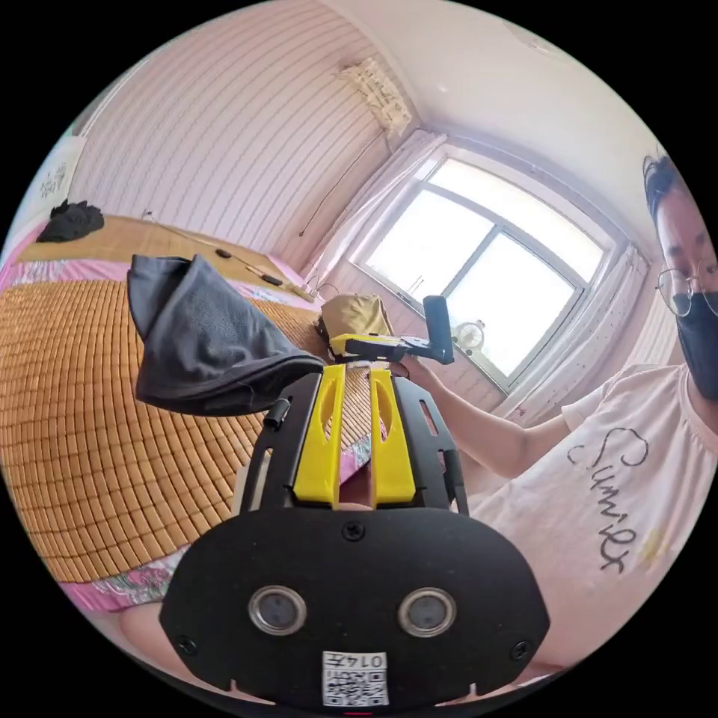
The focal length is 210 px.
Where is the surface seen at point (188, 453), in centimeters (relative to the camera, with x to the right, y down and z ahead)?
(-43.1, 21.7, 38.4)

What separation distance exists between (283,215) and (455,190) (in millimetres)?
2577

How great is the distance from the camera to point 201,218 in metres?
1.539

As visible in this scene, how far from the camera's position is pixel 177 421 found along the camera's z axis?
421mm

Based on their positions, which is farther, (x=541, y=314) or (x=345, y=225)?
(x=345, y=225)

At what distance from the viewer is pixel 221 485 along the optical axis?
0.389m

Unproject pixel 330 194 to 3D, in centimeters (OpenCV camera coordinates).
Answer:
(-45.7, -246.5, 242.2)

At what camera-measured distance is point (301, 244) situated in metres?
2.814

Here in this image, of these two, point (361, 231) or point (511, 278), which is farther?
point (361, 231)

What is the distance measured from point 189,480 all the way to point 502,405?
2655 millimetres

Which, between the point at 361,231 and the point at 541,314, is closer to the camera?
the point at 541,314

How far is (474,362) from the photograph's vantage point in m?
2.306

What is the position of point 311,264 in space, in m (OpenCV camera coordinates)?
(-0.801, -1.584, 3.017)

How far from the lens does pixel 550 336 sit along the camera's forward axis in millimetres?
2036

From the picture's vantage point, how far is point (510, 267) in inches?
86.97

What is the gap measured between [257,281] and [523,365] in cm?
310.7

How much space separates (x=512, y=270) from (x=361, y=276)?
2145mm

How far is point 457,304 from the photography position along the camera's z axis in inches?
100.58

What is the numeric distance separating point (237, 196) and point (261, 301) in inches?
65.64

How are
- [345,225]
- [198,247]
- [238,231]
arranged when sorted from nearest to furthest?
1. [198,247]
2. [238,231]
3. [345,225]

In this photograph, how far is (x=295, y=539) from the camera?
1.69 inches

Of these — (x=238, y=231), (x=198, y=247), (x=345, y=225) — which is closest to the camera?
(x=198, y=247)

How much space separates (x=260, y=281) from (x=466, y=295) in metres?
2.435
